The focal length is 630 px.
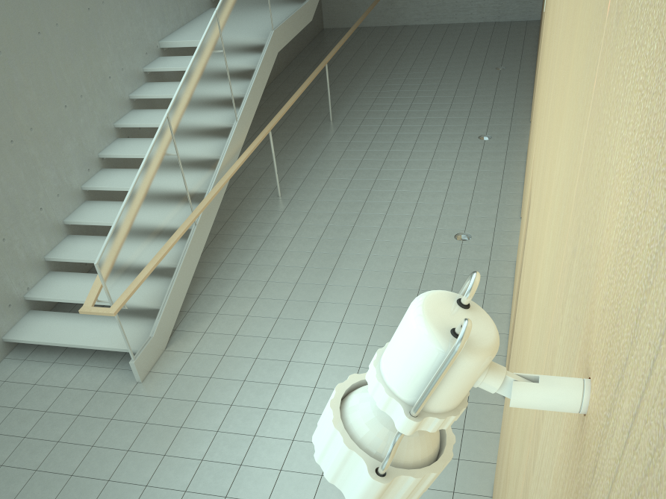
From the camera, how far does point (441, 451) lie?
0.52 meters

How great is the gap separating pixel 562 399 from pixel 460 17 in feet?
52.7

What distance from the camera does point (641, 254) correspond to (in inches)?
13.8

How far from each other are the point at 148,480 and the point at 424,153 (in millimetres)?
6426

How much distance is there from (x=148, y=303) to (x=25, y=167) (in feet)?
6.55

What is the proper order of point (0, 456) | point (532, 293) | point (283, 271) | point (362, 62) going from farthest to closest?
point (362, 62), point (283, 271), point (0, 456), point (532, 293)

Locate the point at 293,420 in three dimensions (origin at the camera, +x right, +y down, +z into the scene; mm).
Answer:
(-327, 1341, 4993)

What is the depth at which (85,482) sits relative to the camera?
4582mm

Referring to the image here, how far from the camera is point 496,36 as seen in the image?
14.4m

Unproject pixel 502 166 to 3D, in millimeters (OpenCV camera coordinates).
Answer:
(2217, -1021, 8939)

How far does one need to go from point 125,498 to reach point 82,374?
1722mm

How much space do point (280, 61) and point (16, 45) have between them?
7.38 metres

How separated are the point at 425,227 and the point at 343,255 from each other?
1.06 m

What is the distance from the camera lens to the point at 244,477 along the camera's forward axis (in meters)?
4.48

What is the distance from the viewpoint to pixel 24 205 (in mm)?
6612

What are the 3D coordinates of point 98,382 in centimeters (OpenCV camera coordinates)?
(-212, 116, 567)

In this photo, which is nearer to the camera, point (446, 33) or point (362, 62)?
point (362, 62)

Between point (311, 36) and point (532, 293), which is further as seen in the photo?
point (311, 36)

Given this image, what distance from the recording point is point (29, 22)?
6914mm

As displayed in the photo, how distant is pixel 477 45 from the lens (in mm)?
13969

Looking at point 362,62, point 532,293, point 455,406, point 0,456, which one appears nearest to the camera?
point 455,406

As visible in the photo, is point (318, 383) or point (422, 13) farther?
point (422, 13)

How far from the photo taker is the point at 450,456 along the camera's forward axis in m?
0.51
